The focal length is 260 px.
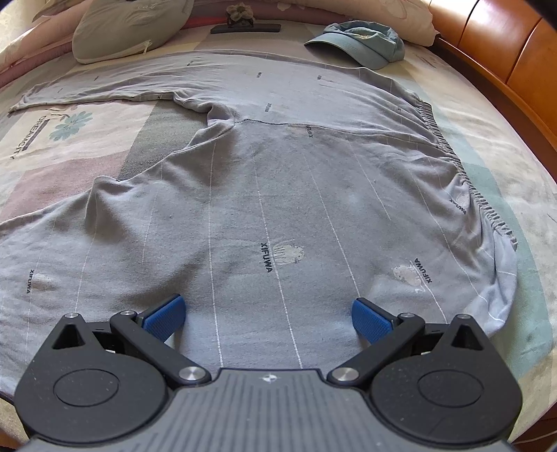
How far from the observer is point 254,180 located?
0.19 meters

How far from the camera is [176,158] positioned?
7.57 inches

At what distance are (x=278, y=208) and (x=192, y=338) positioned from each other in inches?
4.05

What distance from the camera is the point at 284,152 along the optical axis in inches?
8.17

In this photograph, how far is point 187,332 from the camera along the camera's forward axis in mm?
132

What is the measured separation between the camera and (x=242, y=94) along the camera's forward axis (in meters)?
0.27

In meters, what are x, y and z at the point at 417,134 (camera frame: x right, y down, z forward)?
(0.166, -0.118, 0.243)

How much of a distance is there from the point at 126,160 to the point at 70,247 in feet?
0.32

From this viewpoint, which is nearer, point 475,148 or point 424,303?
point 424,303

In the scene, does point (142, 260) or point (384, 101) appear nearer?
point (142, 260)

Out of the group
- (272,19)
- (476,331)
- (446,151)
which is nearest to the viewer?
(476,331)

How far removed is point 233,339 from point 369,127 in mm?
236

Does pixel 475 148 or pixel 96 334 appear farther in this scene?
pixel 475 148

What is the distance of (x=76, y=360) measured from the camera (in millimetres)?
48

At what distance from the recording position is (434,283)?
0.16 metres

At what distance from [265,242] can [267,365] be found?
0.08m

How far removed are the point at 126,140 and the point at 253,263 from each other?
0.19 metres

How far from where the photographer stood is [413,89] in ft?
1.11

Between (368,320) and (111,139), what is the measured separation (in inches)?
11.29

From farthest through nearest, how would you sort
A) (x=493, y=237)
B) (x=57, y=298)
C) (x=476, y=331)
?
(x=493, y=237) → (x=57, y=298) → (x=476, y=331)

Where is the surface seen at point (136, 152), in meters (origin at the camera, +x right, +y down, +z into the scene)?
(-0.126, -0.081, 0.211)

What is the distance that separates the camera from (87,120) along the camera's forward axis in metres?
0.25

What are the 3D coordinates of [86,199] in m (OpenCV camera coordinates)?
(-0.153, -0.033, 0.173)
